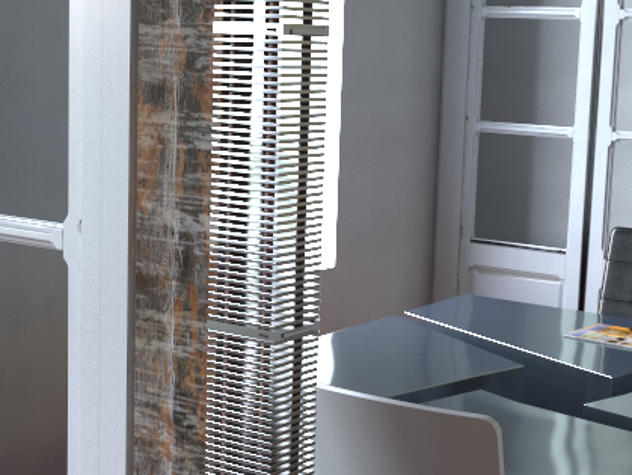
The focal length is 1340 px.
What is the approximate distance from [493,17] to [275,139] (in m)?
3.44

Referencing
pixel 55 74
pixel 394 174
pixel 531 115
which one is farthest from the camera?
pixel 531 115

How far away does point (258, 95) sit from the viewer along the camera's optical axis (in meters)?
1.76

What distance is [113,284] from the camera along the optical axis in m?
1.95

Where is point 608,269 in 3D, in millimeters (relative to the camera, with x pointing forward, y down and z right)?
(4207, 100, 926)

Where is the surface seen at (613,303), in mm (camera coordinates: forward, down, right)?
(4185, 209, 935)

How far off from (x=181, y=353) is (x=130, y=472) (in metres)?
0.23

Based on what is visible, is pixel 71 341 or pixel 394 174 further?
pixel 394 174

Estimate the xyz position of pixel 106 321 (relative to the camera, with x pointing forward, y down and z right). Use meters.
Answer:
(1.97, 0.12, -0.31)

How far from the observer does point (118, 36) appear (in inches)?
74.6

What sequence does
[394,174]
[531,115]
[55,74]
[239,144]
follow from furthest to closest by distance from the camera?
1. [531,115]
2. [394,174]
3. [55,74]
4. [239,144]

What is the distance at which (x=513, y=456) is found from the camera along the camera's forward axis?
105 inches

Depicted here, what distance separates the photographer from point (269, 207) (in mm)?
1728

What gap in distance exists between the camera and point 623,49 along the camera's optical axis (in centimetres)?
509

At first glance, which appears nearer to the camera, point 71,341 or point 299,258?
point 299,258

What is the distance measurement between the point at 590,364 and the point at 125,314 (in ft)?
6.02

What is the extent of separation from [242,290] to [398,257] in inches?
130

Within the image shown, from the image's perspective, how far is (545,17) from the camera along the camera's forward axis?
489 cm

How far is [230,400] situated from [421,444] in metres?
0.40

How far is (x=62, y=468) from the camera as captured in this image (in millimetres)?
2089

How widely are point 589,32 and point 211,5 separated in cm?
324

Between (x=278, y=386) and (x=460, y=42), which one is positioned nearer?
(x=278, y=386)

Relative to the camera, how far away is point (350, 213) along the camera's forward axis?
4736 mm
